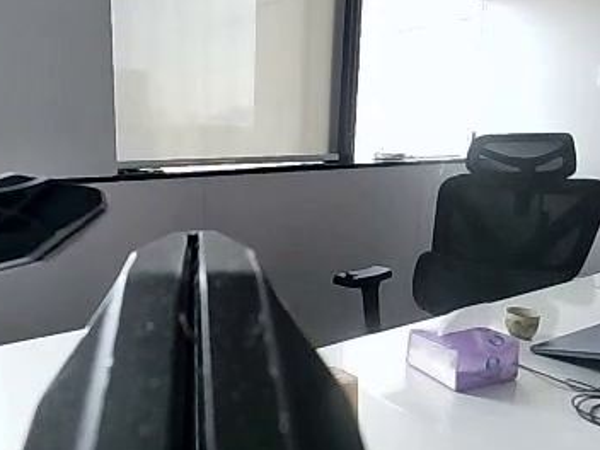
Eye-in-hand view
Query: Is the distance from the camera to pixel (152,60) smaller than the distance from the camera to pixel (365,341)? Reply YES or NO.
Result: NO
Query: Is the distance from the camera to pixel (144,79) smaller than the distance from the camera to pixel (571,297)? Reply YES or NO.
Result: NO
Query: Is the distance from the camera to pixel (311,428) smaller than the distance from the camera to pixel (179,104)? Reply YES or NO.
Result: YES
Query: Estimate how far from the lens pixel (278,69) is. (in m)
Result: 1.95 meters
